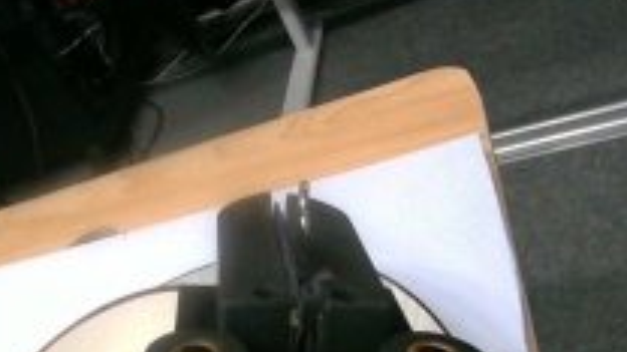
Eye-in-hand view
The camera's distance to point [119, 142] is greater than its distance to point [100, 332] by 5.4 ft.
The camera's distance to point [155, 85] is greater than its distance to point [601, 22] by 2.1 ft.
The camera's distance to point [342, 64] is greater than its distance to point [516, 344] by 4.8 ft.
